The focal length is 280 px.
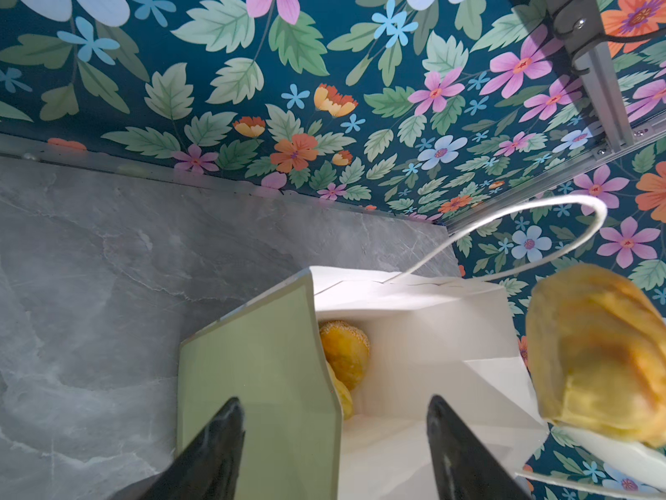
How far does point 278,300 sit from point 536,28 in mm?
408

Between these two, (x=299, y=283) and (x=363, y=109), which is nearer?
(x=299, y=283)

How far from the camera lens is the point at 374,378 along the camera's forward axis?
0.346 metres

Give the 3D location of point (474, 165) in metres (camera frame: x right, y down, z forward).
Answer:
(0.295, -0.165, 0.575)

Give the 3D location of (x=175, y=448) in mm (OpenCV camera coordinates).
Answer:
(-160, 189, 282)

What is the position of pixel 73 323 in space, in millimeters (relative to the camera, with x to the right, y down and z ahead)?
(-248, 66, 268)

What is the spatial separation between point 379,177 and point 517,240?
0.461 metres

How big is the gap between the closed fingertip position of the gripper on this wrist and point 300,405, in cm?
3.1

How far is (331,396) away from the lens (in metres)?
0.107

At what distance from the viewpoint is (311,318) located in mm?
117

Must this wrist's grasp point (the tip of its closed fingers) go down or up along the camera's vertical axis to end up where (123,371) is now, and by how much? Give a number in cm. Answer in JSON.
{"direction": "down", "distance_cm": 6.2}

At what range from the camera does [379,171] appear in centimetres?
52.4

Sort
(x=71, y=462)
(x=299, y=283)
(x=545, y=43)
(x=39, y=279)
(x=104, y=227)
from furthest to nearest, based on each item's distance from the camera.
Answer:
(x=545, y=43) > (x=104, y=227) > (x=39, y=279) > (x=71, y=462) > (x=299, y=283)

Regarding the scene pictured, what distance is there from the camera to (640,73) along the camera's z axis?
409 mm

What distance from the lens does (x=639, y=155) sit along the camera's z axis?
0.561 m

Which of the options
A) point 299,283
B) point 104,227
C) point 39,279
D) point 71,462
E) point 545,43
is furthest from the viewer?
point 545,43

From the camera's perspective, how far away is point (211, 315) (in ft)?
1.136

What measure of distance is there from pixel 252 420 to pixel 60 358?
23.2 centimetres

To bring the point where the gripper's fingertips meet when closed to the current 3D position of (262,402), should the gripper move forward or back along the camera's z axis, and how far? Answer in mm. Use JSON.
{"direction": "forward", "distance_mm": 49}

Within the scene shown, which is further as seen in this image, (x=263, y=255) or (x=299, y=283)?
(x=263, y=255)

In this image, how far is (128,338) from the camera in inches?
11.43

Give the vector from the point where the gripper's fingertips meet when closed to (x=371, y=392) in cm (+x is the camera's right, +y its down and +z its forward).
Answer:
(4.7, 11.4, 25.1)

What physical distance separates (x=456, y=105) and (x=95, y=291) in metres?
0.500

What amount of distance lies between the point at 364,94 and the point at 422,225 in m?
0.447

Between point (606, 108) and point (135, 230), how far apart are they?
0.671 metres

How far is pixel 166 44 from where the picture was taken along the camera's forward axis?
25.8 cm

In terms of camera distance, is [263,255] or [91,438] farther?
[263,255]
